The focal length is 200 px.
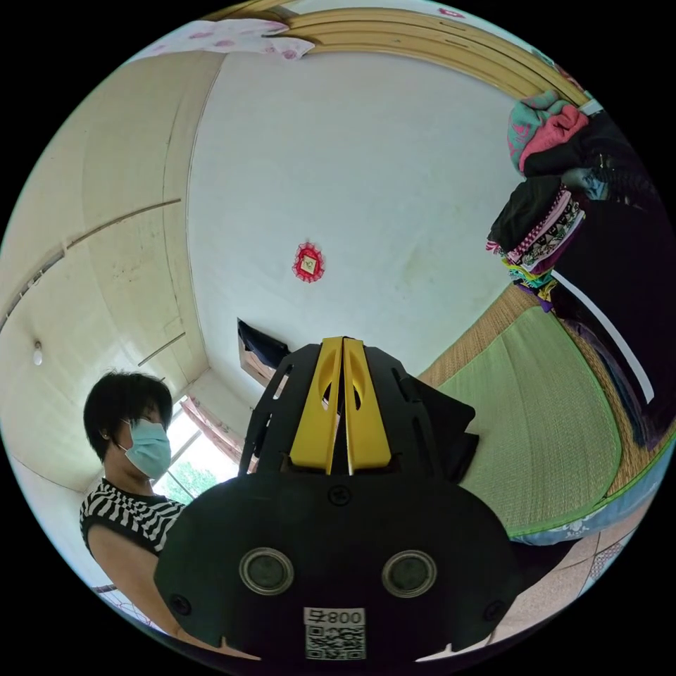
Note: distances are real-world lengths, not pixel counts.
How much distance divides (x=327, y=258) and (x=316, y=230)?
0.770ft

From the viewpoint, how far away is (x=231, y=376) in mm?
4243

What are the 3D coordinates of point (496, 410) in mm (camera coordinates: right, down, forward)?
(626, 270, 625)

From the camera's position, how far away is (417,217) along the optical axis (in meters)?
0.999

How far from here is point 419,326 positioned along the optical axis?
1441 mm

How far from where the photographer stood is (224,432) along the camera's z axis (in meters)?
4.038

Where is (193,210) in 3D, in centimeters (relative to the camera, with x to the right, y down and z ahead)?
(-188.1, -168.1, 174.8)

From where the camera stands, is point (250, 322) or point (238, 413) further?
point (238, 413)

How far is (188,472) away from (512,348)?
6199mm

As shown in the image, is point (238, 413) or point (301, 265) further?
point (238, 413)

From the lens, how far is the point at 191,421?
13.396 feet

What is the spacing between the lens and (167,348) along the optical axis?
10.166 feet

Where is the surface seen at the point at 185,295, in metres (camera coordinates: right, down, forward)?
(-2.765, -0.852, 2.816)

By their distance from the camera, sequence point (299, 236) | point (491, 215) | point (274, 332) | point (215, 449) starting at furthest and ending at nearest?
point (215, 449), point (274, 332), point (299, 236), point (491, 215)

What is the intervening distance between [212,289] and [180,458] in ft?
14.392

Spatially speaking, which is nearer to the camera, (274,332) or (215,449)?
(274,332)

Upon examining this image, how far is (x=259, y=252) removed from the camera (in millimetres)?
1716

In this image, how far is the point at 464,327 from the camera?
4.152 ft

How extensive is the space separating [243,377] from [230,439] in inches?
66.23

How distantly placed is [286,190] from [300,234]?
373mm

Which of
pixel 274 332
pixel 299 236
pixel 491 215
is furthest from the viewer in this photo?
pixel 274 332

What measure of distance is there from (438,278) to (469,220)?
423 millimetres

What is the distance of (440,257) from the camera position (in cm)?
108.1
